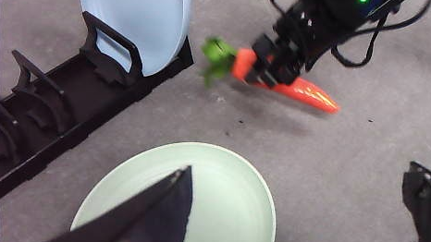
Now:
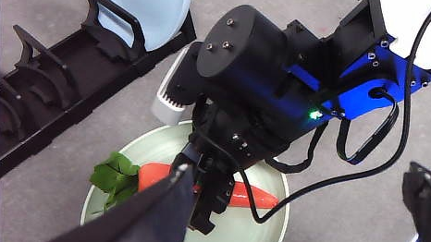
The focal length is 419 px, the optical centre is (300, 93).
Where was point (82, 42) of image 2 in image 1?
[80, 66]
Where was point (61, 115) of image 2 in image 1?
[56, 140]
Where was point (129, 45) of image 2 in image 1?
[127, 70]
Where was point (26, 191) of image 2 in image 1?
[19, 217]
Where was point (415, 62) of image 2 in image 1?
moved
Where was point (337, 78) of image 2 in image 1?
moved
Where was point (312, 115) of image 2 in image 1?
moved
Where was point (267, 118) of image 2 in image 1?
moved
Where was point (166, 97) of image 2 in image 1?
moved
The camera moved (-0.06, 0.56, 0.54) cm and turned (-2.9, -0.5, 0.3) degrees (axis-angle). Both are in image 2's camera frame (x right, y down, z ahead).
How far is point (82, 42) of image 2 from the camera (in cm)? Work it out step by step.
Same point in image 1: (80, 66)
Lens distortion: small
With the camera's turn undone = (80, 66) rotated by (2.9, 0.5, -0.3) degrees = (83, 46)
Disparity in y = 46 - 42 = 4 px, too small to triangulate
Estimated depth ~ 56.5 cm
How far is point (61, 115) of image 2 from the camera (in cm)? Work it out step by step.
Same point in image 1: (56, 140)
Lens distortion: small
With the camera's turn undone = (56, 140) rotated by (2.9, 0.5, -0.3) degrees = (62, 120)
Disparity in y = 120 - 115 = 5 px, too small to triangulate
Estimated depth ~ 48.0 cm
